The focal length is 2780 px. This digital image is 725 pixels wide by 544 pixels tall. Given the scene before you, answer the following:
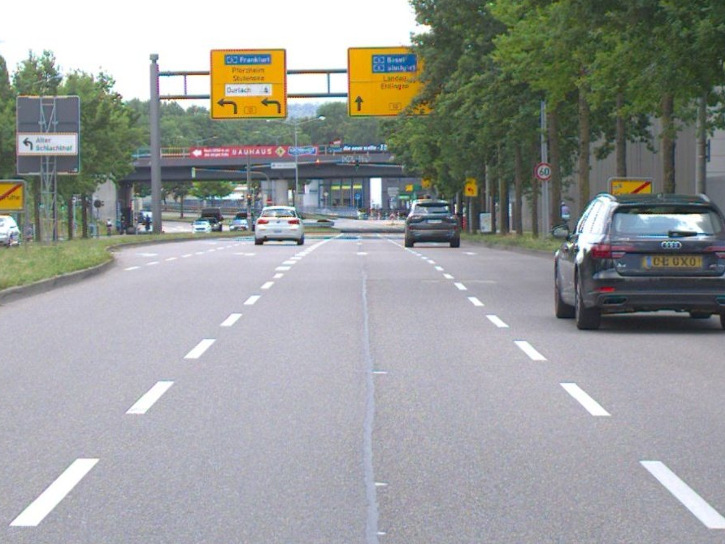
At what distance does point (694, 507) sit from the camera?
13.0 metres

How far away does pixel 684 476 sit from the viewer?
1439 cm

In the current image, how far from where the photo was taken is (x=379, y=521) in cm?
1238

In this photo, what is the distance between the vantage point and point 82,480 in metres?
14.0

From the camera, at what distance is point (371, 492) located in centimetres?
1363

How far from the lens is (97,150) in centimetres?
7153
